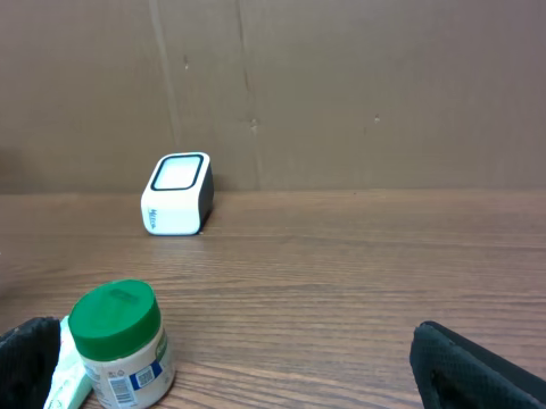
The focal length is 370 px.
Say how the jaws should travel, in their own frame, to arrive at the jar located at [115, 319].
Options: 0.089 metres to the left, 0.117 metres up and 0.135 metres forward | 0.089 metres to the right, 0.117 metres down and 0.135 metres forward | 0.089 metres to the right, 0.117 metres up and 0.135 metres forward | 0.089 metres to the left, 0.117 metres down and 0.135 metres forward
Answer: 0.089 metres to the left, 0.117 metres down and 0.135 metres forward
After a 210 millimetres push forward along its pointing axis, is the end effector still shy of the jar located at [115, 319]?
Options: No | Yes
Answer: No
